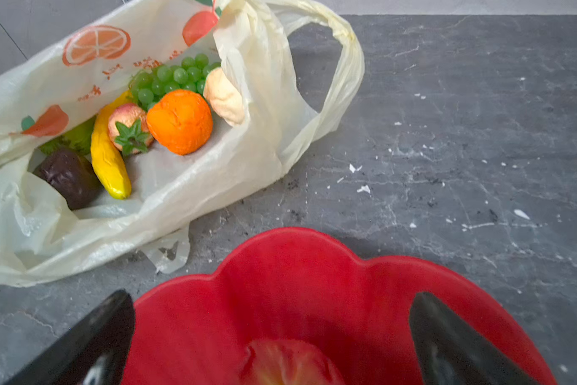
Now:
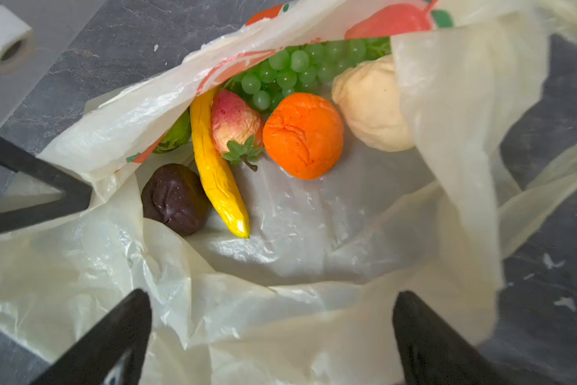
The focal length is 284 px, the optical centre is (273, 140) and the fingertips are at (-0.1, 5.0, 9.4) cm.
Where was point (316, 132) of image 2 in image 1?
[183, 105]
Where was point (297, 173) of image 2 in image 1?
[173, 142]
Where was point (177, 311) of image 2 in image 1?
[37, 235]
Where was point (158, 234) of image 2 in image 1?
[38, 188]
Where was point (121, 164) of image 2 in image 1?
[15, 127]
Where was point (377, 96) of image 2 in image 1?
[222, 77]
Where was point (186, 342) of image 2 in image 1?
[38, 251]
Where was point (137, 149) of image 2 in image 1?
[27, 109]
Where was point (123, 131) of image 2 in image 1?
[14, 89]
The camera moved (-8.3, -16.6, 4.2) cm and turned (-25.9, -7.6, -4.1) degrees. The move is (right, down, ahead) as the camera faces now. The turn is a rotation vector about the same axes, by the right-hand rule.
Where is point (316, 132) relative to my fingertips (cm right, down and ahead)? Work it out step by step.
Match in image 1: (183, 105)
Lens distortion: small
Corrected for the turn = (183, 105) rotated by (25.9, 7.6, 4.1) degrees = (219, -46)
Disparity in y = -46 - 132 = -178 px
Pixels from centre = -46 - 140 = -186 px
Depth = (focal length * move down - pixels from centre * move ahead) / disparity = (284 * (-16.6) - (-186) * 4.2) / (-178) = (-4714.4 - (-781.2)) / (-178) = -3933.2 / (-178) = 22.1 cm
Right of the camera = (x - centre x) * depth / focal length = (316 - 273) * 22.1 / 284 = 3.3 cm
Down from the camera = (y - centre y) * depth / focal length = (132 - 140) * 22.1 / 284 = -0.6 cm
Offset = (right, down, depth) - fingertips = (3.3, -0.6, 22.1) - (-0.1, 5.0, 9.4) = (3.4, -5.6, 12.7) cm
If I closed now, would that point be between the fingertips? no
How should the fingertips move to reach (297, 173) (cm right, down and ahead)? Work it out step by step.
Match in image 1: (173, 142)
Lens distortion: small
Corrected for the turn = (173, 142) rotated by (25.9, 7.6, 4.1) degrees = (211, 0)
Disparity in y = 0 - 173 = -173 px
Pixels from centre = 0 - 140 = -140 px
Depth = (focal length * move down - pixels from centre * move ahead) / disparity = (284 * (-16.6) - (-140) * 4.2) / (-173) = (-4714.4 - (-588)) / (-173) = -4126.4 / (-173) = 23.9 cm
Right of the camera ≈ 2.0 cm
Down from the camera ≈ 2.6 cm
Offset = (right, down, depth) - fingertips = (2.0, 2.6, 23.9) - (-0.1, 5.0, 9.4) = (2.1, -2.4, 14.5) cm
If I closed now, would that point be between the fingertips? no
